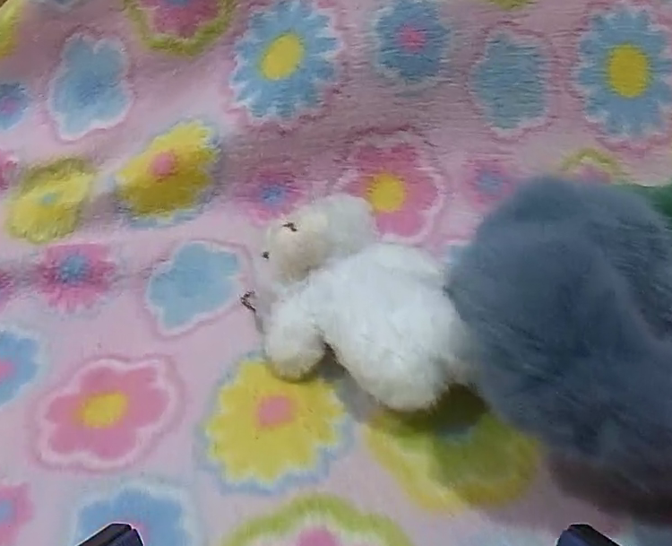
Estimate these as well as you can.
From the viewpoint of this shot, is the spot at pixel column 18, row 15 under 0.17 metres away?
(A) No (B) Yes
A
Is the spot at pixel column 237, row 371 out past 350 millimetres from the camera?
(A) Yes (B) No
B
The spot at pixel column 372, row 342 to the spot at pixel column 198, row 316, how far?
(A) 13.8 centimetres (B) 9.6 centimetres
B
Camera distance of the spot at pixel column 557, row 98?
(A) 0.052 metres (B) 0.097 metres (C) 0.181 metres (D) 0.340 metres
D
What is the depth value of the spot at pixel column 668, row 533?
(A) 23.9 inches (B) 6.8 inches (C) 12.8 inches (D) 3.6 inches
B
